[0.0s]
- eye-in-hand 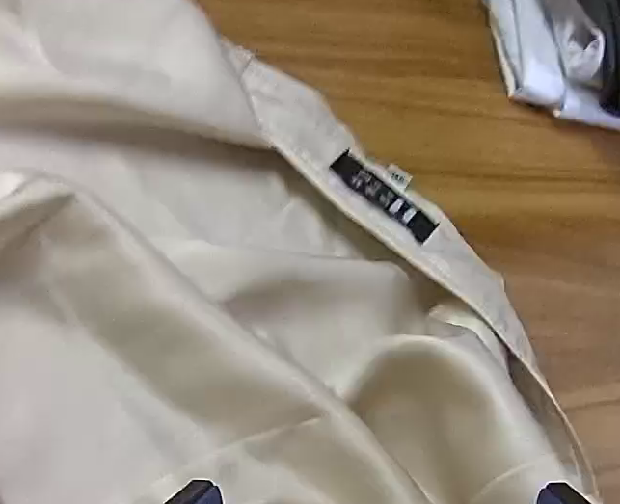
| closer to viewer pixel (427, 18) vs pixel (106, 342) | Pixel (106, 342) |
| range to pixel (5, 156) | 27.1 cm |
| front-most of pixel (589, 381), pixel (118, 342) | Pixel (118, 342) |
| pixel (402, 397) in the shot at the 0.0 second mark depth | 27.5 cm |
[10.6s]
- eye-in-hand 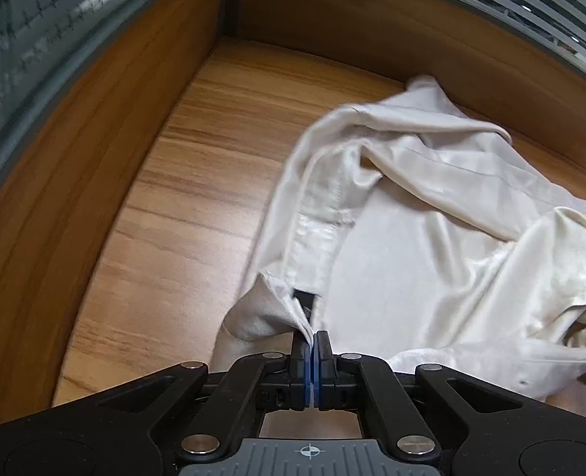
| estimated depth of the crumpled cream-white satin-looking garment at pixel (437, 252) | 26.2 cm |
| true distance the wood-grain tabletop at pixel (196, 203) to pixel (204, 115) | 9.1 cm |
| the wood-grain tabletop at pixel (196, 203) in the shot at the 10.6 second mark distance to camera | 26.0 cm |
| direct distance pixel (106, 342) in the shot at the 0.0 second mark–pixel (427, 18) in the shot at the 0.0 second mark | 28.9 cm |
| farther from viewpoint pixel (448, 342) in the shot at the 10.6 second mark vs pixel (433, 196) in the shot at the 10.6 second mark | Pixel (433, 196) in the shot at the 10.6 second mark |
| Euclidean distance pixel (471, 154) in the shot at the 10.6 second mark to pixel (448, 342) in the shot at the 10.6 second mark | 18.7 cm |
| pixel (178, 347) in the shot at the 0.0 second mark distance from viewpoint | 25.3 cm |
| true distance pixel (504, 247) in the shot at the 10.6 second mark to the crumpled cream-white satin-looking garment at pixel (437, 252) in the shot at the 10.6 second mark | 7.2 cm |
